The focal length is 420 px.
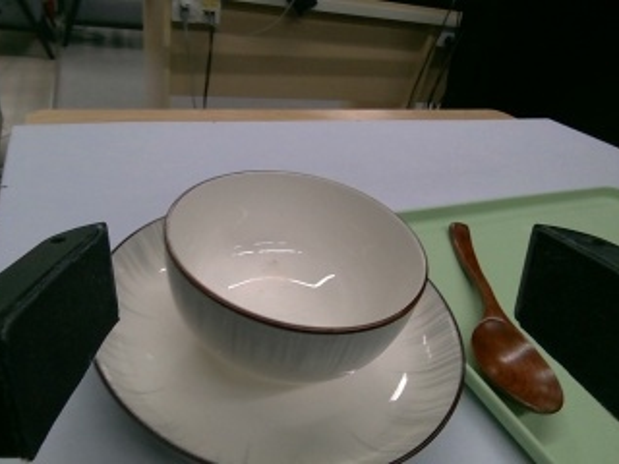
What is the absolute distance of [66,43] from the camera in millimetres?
2960

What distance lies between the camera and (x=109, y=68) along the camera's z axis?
2.67 metres

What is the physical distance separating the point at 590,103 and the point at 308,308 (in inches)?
47.86

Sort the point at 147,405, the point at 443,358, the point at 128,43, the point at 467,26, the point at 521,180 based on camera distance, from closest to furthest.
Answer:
the point at 147,405
the point at 443,358
the point at 521,180
the point at 467,26
the point at 128,43

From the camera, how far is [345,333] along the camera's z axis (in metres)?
0.14

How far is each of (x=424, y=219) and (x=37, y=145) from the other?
13.65 inches

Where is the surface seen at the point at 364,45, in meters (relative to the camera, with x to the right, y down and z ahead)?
(0.234, -0.807, 1.838)

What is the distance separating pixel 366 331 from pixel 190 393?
93 mm

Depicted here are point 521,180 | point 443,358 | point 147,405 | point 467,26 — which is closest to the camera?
point 147,405

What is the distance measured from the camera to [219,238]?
0.709 ft

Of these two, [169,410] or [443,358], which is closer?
[169,410]

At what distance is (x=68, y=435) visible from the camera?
169mm

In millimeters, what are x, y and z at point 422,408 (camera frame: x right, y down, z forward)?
(49, 77, 186)

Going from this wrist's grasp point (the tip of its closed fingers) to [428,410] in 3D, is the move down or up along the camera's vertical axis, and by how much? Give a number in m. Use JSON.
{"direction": "down", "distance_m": 0.074}

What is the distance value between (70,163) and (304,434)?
11.65 inches

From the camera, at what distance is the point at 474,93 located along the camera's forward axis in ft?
5.21

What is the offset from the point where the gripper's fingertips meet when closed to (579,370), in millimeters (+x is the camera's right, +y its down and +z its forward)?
(50, 24, -29)

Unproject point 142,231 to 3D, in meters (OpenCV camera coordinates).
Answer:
(-0.094, -0.001, 0.229)

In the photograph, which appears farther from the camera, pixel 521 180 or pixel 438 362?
pixel 521 180

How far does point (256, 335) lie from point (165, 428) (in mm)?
62

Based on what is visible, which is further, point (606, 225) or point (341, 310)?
point (606, 225)

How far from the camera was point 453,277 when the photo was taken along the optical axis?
0.31 m

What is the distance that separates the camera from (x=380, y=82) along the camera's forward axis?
1.98 meters

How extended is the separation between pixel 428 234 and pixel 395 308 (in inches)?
6.89

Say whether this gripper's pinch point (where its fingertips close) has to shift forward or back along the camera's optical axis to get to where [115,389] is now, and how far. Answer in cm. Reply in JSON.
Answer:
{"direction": "forward", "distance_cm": 4.8}

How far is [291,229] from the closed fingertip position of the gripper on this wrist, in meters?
0.12

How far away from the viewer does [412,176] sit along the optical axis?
44.4 centimetres
